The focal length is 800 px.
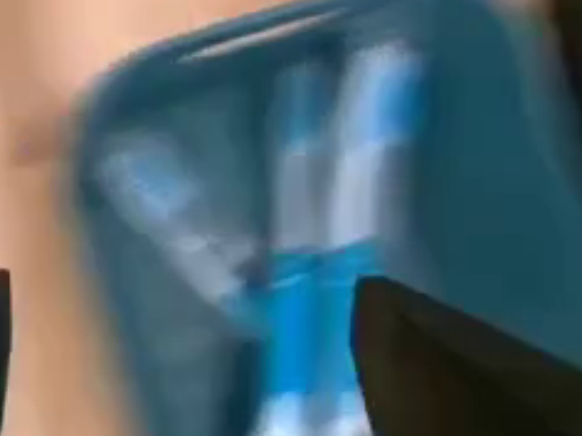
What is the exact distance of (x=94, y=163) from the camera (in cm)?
27.5

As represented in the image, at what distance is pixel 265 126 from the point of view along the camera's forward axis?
294 millimetres

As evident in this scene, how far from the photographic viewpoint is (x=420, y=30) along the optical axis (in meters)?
0.298

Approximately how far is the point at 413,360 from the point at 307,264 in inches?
7.68

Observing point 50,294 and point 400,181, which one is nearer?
point 50,294

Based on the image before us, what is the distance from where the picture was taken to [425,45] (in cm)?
29.9

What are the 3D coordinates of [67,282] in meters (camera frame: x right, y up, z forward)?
(-0.078, -0.023, 0.273)

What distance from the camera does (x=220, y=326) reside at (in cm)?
29.1

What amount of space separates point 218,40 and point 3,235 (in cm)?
10.5

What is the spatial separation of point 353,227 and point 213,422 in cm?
8.5

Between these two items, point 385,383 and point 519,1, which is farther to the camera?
point 519,1

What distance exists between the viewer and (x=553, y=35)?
1.134 ft

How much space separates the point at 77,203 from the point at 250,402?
9.4cm

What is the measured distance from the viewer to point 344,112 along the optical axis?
29.8cm

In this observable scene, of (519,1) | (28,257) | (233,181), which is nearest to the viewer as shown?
(28,257)

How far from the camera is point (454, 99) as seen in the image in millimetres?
300

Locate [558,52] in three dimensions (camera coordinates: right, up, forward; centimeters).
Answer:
(10.4, 6.7, 34.7)
